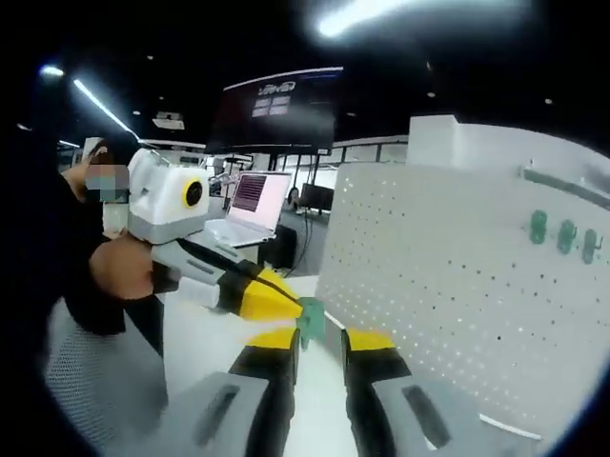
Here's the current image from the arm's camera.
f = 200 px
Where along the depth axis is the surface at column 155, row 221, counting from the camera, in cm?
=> 11.5 centimeters.
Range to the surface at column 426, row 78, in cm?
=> 155.9 centimeters.
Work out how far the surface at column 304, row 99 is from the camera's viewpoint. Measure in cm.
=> 58.3 centimeters.
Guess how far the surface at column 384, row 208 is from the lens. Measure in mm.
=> 353 millimeters.
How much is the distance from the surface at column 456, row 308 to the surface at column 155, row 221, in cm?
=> 36.7 centimeters.
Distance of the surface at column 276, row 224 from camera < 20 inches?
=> No.
